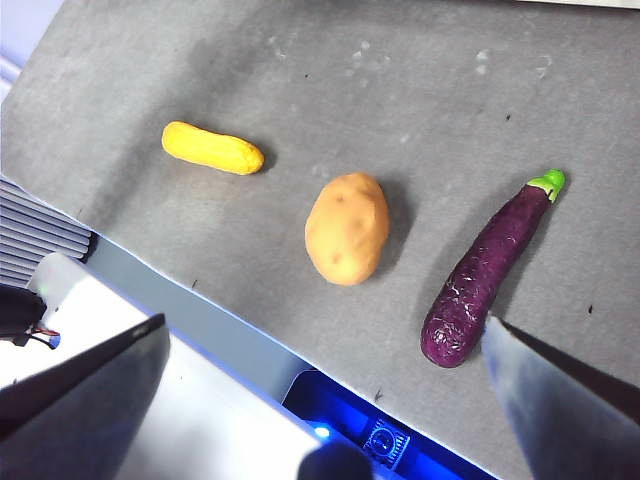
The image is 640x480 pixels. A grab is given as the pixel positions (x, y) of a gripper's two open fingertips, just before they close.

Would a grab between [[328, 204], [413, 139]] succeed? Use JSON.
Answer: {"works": false, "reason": "finger_hits_object"}

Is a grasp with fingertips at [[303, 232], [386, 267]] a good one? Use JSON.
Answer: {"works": true}

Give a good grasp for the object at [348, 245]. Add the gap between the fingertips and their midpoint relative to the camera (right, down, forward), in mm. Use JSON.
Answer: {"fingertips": [[307, 257], [389, 187]], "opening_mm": 90, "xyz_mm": [16, -13, 375]}

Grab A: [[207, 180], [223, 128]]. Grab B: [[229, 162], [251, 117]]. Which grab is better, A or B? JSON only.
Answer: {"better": "A", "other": "finger_hits_object"}

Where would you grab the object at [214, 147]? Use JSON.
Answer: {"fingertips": [[207, 178], [229, 133]]}

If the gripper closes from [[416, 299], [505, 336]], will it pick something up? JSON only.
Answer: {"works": true}

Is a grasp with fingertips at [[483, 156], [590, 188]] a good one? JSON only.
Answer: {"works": false, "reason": "off_balance"}

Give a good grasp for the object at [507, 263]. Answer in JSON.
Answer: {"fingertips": [[456, 249], [526, 280]]}

